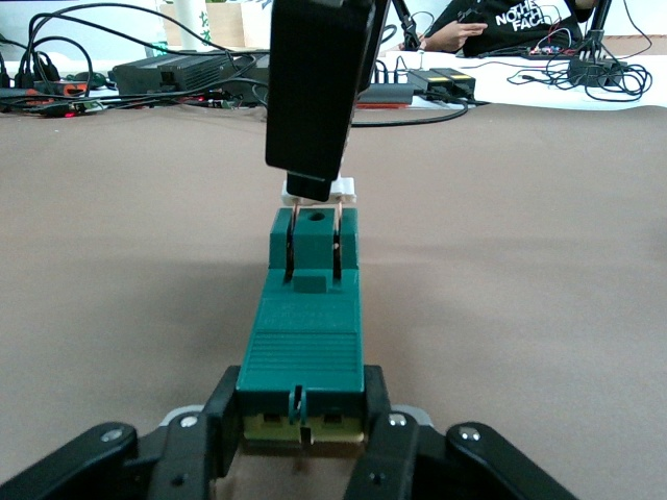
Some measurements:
distance from the surface at [98, 307] to the surface at [40, 286] is roughly 4.8 centimeters
distance from the surface at [24, 258] to the surface at [133, 354] is roughly 13.8 centimeters
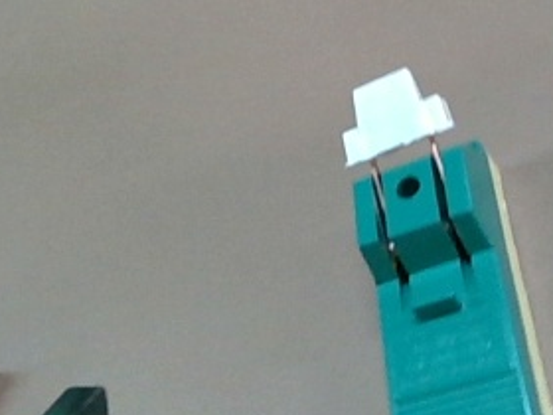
distance from the surface at [552, 317] to the surface at [354, 147] is roughly 8.8 centimeters
distance from the surface at [324, 242] to the surface at [486, 259] is roughly 9.5 centimeters
